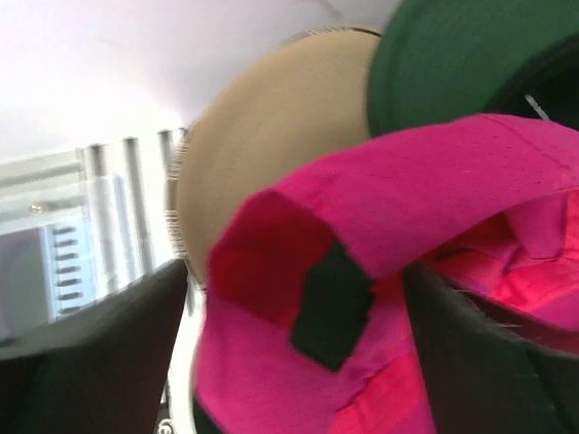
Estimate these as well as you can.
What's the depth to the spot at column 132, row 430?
Roughly 4.0 in from the viewpoint.
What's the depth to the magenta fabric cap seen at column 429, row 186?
Roughly 4.6 in from the viewpoint.
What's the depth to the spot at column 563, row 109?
Roughly 9.9 in from the viewpoint.
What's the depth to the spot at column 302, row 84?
Roughly 8.1 in from the viewpoint.
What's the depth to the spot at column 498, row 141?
Roughly 4.7 in from the viewpoint.
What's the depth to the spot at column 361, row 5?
Roughly 8.6 in from the viewpoint.
